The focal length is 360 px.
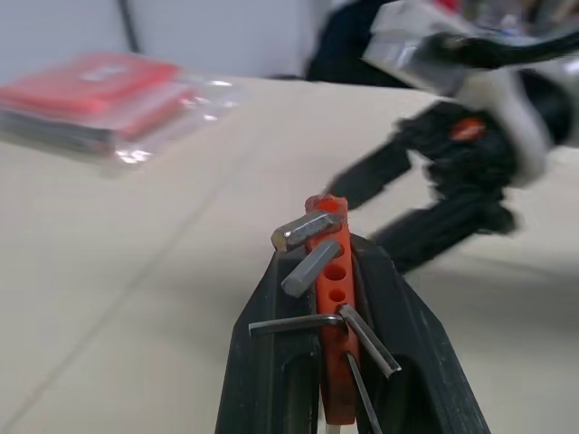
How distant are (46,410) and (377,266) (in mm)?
209

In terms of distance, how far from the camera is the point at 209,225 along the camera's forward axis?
1.038 feet

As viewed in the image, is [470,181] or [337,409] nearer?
[337,409]

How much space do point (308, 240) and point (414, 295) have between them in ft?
0.079

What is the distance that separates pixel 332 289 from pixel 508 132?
129mm

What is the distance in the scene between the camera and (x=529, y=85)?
15.5 centimetres

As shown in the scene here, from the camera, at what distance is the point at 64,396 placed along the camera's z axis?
196 millimetres

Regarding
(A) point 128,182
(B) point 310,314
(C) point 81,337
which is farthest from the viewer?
(A) point 128,182

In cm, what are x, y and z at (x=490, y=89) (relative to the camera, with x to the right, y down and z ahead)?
(8.5, -5.5, 15.0)

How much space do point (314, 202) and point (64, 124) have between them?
43.7 cm

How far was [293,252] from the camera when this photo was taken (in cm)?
7.7

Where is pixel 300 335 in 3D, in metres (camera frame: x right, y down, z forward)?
(0.002, 0.020, 0.060)

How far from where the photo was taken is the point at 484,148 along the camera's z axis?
153 millimetres

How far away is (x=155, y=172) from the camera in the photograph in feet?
1.290

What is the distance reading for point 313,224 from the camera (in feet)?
0.254

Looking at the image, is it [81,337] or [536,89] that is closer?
[536,89]

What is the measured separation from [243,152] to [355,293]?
0.378m

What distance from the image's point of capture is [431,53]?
0.151 m

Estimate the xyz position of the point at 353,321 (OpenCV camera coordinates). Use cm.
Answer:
(1.1, 1.8, 6.3)

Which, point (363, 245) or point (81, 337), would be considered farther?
point (81, 337)

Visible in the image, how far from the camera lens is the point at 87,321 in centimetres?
23.5

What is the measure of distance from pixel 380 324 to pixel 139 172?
1.256ft

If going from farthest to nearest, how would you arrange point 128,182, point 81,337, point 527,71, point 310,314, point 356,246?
point 128,182 > point 81,337 > point 527,71 > point 356,246 > point 310,314
